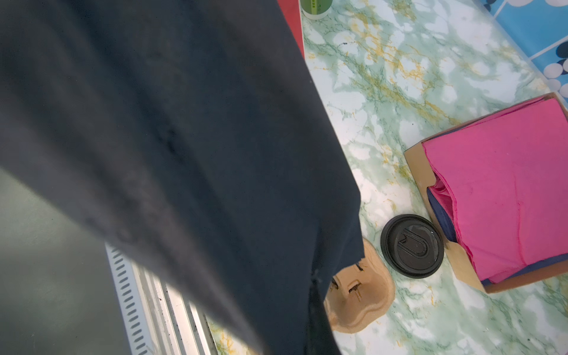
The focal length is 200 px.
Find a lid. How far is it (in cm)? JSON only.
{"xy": [411, 240], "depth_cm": 30.7}
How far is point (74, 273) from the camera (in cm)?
35.8
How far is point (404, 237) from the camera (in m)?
0.310
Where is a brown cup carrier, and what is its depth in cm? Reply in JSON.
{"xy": [359, 297], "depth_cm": 28.1}
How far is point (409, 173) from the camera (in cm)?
34.6
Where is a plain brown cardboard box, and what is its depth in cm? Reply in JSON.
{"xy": [423, 174], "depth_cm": 31.2}
